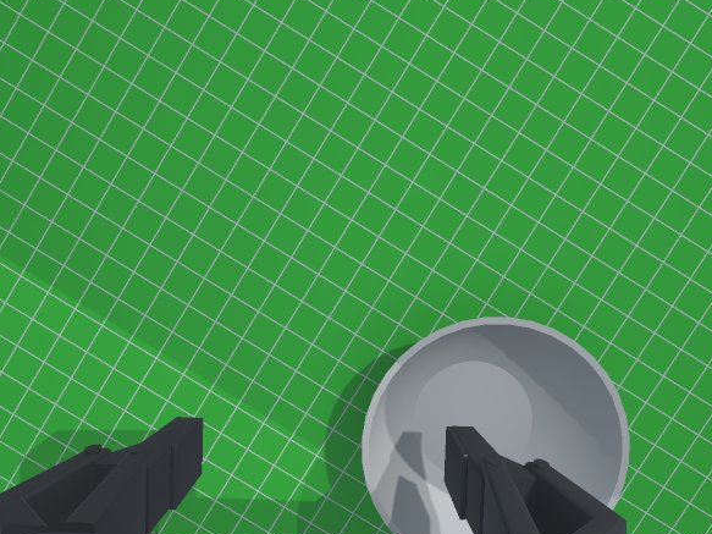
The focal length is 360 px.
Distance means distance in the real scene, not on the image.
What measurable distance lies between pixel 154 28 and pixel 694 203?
27.9 centimetres

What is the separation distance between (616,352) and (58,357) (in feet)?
0.92

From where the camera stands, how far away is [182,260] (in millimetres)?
177

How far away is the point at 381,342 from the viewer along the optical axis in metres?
0.18

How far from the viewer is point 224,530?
0.18 meters

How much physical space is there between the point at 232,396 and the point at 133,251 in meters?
0.09

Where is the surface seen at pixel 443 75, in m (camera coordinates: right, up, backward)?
(0.043, 0.094, -0.177)

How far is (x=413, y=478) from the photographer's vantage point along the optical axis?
6.58 inches

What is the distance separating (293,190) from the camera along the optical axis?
177 mm

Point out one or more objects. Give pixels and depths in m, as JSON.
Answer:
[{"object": "bowl", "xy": [506, 402], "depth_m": 0.175}]

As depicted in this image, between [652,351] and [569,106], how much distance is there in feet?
0.42

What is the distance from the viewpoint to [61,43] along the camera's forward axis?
176mm

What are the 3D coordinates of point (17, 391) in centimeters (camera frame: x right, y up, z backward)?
(-17.3, -6.4, -17.7)

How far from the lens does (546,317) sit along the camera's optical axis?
17.9 centimetres

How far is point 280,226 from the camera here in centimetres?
17.7
